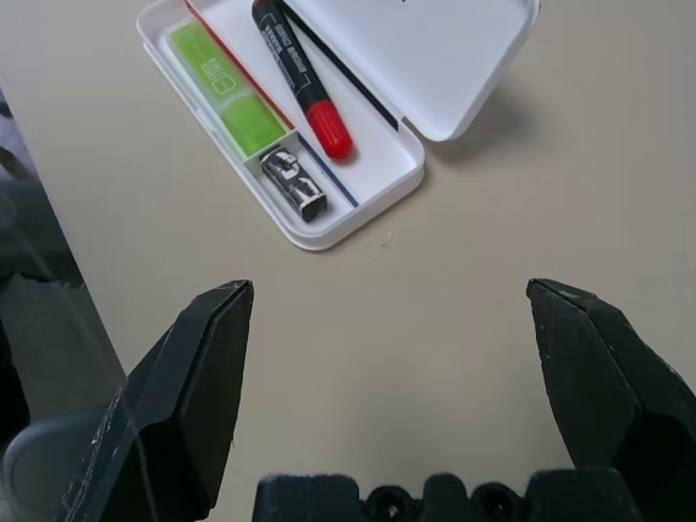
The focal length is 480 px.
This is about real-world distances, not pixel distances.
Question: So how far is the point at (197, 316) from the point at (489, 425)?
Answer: They're about 16.4 cm apart.

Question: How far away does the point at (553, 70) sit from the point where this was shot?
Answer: Around 28.7 cm.

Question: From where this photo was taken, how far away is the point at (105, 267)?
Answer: The depth is 25.2 cm.

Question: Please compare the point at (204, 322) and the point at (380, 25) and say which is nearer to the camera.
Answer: The point at (204, 322) is nearer.

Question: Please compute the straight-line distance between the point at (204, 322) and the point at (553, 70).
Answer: Just about 27.5 cm.

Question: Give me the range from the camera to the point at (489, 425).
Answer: The camera is 21.6 cm from the point at (489, 425).

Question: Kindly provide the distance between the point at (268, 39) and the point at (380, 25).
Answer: The distance is about 7.1 cm.

